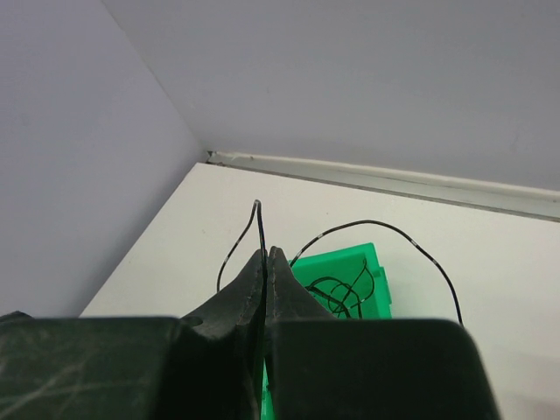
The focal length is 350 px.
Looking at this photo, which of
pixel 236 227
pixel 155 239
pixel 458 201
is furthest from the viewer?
pixel 155 239

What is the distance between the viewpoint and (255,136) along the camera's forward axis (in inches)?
23.03

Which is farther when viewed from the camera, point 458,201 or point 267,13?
point 458,201

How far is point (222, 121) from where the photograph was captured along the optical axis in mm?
591

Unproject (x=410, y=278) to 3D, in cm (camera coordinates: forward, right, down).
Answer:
(37.9, 14.2, 7.3)

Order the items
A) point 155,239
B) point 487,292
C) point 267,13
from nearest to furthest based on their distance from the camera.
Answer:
point 487,292 < point 267,13 < point 155,239

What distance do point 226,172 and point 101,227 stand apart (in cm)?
22.1

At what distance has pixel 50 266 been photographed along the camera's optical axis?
1.615 ft

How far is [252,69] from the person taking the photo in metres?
0.45

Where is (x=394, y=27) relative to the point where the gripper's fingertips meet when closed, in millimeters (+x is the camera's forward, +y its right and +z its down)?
(173, 111, -193)

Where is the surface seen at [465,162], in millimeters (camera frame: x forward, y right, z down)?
(420, 224, -61)

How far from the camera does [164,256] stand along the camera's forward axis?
532mm

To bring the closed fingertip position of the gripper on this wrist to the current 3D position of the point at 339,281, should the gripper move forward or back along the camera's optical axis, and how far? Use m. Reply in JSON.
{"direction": "forward", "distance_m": 0.210}

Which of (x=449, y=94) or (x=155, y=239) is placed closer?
(x=449, y=94)

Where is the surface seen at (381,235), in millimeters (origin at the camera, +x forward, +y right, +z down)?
(424, 123, 29)

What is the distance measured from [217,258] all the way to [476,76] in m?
0.38

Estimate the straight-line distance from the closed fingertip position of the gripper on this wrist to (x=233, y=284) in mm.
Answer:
49

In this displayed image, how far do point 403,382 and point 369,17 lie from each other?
1.190ft

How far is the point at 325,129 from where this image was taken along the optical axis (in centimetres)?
49.0

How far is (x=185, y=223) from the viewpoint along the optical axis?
22.17 inches

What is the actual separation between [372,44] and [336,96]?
88mm

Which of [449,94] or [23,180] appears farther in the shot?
[23,180]

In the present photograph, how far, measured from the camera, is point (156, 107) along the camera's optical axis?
0.59 metres

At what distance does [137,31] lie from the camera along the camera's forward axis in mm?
492

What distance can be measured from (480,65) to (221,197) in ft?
1.30

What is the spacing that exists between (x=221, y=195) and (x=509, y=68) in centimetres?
41.7

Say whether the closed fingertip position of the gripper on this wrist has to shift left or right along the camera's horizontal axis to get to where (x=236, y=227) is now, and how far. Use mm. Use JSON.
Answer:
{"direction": "left", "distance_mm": 62}
